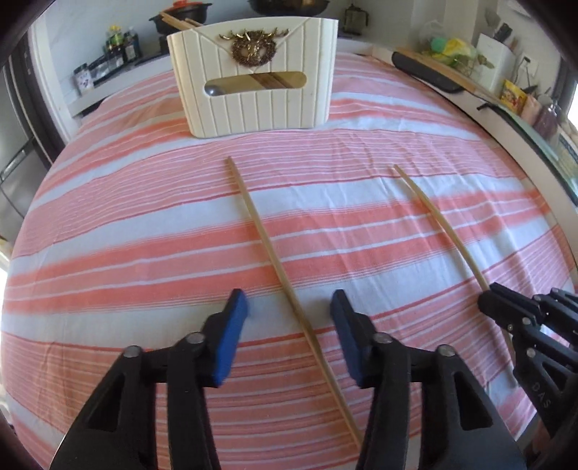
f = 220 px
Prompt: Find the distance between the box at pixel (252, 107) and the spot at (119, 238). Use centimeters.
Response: 17.2

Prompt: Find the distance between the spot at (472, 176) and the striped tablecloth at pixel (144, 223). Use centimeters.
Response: 34.7

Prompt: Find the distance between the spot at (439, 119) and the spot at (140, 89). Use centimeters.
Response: 64.9

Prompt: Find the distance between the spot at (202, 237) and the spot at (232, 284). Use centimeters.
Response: 4.2

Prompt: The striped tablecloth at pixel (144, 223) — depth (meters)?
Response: 0.153

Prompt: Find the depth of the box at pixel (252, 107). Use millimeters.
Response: 192

